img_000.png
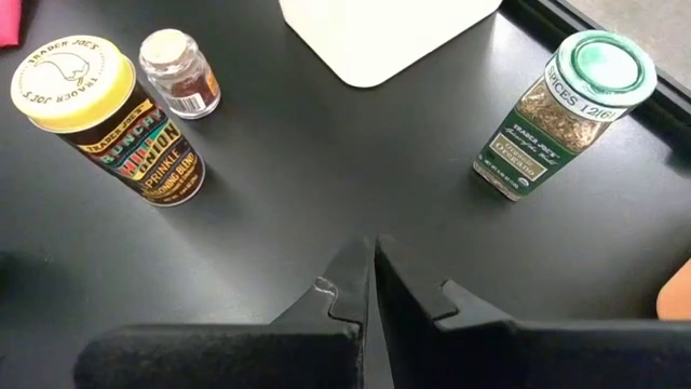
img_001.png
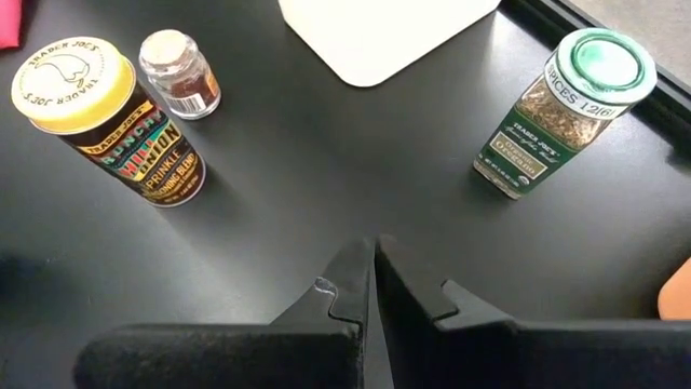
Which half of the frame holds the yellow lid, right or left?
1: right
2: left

2

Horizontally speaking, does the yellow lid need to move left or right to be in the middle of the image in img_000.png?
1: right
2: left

1

